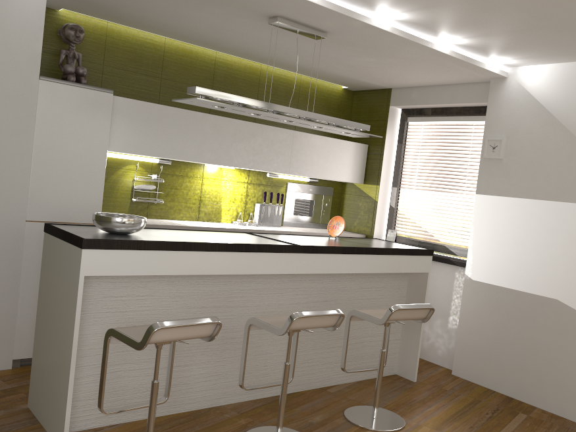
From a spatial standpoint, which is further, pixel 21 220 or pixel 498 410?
pixel 498 410

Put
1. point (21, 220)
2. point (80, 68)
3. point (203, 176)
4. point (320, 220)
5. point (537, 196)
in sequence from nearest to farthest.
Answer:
point (21, 220) → point (80, 68) → point (537, 196) → point (203, 176) → point (320, 220)

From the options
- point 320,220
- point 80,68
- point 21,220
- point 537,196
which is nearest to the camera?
point 21,220

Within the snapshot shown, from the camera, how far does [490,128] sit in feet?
16.8

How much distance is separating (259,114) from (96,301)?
161cm

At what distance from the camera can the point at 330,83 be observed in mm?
6362

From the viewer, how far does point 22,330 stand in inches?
166

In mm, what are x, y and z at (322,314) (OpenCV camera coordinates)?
(191, 548, 3252)

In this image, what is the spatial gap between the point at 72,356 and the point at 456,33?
331 centimetres

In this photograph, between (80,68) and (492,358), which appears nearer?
(80,68)

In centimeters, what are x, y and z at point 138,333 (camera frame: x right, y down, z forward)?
(-72, 57, 282)

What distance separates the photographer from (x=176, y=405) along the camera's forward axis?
3736 millimetres

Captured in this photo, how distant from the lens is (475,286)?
5.14 meters

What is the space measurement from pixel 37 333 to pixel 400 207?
154 inches

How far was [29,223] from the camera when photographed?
13.6 ft

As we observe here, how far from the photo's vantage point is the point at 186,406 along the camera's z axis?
149 inches

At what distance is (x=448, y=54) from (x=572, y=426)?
2.94m

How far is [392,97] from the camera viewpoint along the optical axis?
6164 millimetres

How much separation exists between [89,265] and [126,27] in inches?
103

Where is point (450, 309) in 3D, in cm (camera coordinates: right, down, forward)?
(152, 88, 545)

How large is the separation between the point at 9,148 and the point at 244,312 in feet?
6.42

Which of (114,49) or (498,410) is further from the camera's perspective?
(114,49)

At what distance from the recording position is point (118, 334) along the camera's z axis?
2.81 m
